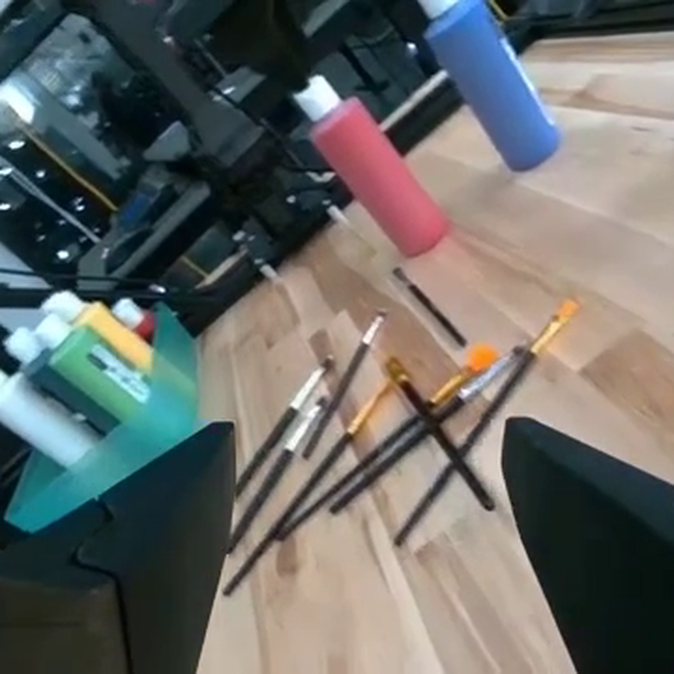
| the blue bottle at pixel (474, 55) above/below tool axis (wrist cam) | Up: 9 cm |
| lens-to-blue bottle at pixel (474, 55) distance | 45 cm |
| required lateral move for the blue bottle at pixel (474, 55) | Right |
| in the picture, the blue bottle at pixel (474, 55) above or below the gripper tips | Above |
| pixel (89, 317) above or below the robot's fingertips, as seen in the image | Above |
